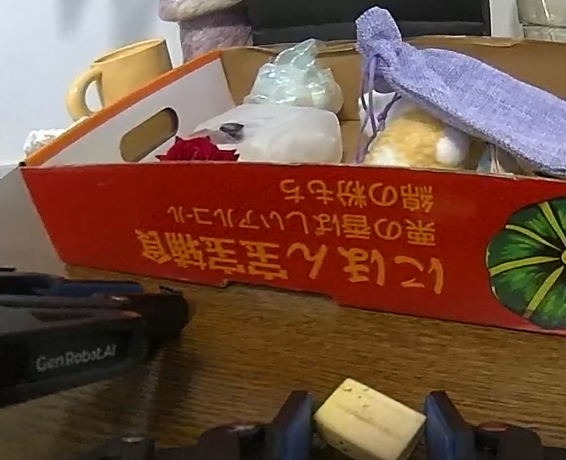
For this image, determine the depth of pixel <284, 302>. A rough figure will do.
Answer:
Maybe 9 in.
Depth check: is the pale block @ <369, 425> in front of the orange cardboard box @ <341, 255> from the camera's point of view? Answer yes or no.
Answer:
yes
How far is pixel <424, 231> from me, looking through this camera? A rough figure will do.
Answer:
I'd say 7 in.
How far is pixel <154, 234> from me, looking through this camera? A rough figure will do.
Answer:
Looks like 10 in.
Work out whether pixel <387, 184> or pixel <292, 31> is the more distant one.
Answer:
Pixel <292, 31> is farther.
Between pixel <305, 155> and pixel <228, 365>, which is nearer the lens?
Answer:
The closer one is pixel <228, 365>.
